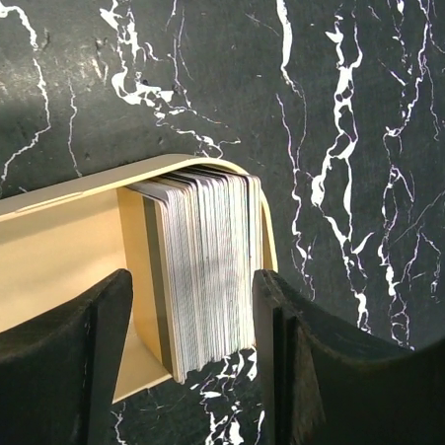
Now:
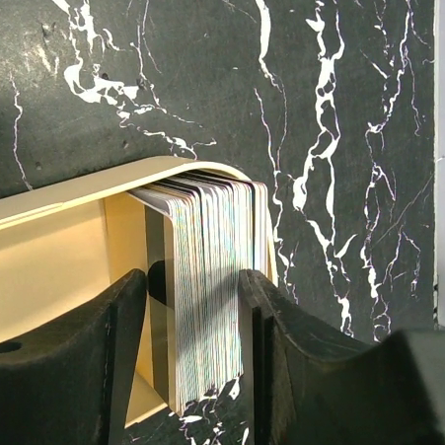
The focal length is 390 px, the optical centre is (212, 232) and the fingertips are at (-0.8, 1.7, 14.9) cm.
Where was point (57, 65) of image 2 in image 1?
[106, 73]
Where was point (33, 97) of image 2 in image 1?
[85, 99]
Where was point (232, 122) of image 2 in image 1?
[255, 124]
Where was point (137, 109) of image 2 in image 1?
[171, 110]
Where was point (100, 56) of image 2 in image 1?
[141, 65]
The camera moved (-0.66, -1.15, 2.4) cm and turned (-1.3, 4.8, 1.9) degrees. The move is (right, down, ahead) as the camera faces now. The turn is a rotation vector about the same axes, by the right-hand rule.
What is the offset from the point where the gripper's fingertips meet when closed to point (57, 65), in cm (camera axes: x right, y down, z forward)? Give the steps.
Same point in image 1: (106, 73)
Lens distortion: small
With the camera's turn undone = (106, 73) rotated by (1.3, -4.8, -1.9) degrees = (63, 62)
Shift in x = 63 - 57 = 6 px, too small to triangulate
Depth ≈ 15.3 cm
Right of the camera = (x - centre x) × depth / focal length = (57 - 212) × 15.3 / 390 = -6.1 cm
Down from the camera = (y - centre y) × depth / focal length = (65 - 232) × 15.3 / 390 = -6.6 cm
Offset = (right, down, depth) - fingertips = (-6.1, -6.6, 15.3) - (-0.8, 1.7, 14.9) = (-5.3, -8.3, 0.4) cm
Between the fingers? no
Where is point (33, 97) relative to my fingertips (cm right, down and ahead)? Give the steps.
Same point in image 1: (85, 99)
Lens distortion: small
With the camera's turn undone = (85, 99) rotated by (1.3, -4.8, -1.9) degrees = (42, 90)
Shift in x = 42 - 33 = 9 px, too small to triangulate
Depth ≈ 15.2 cm
Right of the camera = (x - centre x) × depth / focal length = (33 - 212) × 15.2 / 390 = -7.0 cm
Down from the camera = (y - centre y) × depth / focal length = (97 - 232) × 15.2 / 390 = -5.3 cm
Offset = (right, down, depth) - fingertips = (-7.0, -5.3, 15.2) - (-0.8, 1.7, 14.9) = (-6.2, -7.0, 0.3) cm
Between the fingers? no
